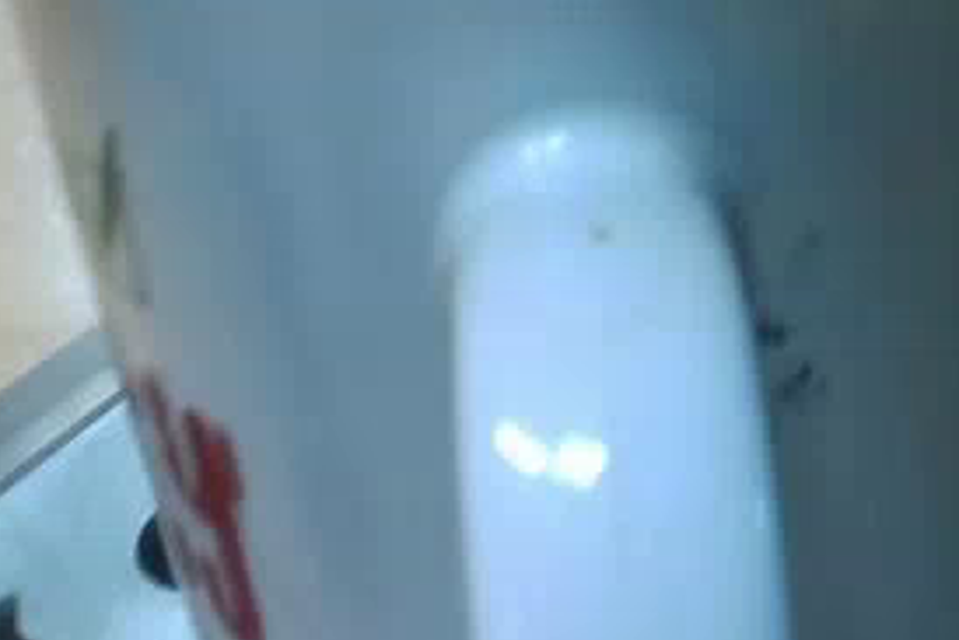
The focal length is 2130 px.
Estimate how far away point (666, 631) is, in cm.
10.2
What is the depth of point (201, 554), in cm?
16.0
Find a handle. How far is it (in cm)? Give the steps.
Pixel: (617, 498)
Opposite edges: (471, 595), (781, 563)
Span in pixels = sqrt((781 - 471)^2 + (595 - 563)^2) = 312 px
Real span: about 1.5 cm
Distance = focal length * real span / span in pixels = 2130 * 1.5 / 312 = 10.2 cm
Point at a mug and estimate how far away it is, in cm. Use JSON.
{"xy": [554, 19], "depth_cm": 12.0}
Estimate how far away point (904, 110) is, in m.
0.133
